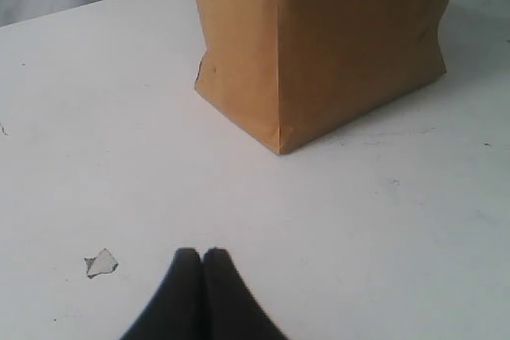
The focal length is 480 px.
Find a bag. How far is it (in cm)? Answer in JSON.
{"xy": [324, 30], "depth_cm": 35.2}
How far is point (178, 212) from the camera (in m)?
0.354
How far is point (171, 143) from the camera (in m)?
0.427
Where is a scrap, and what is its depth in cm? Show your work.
Location: (101, 263)
Endpoints: (86, 266), (115, 259)
Apparent size = √((115 - 86)² + (266 - 259)²) = 30 px
True size ≈ 2.0 cm
Depth = focal length × true size / apparent size = 480 × 2.0 / 30 = 32.0 cm
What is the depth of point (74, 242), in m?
0.338
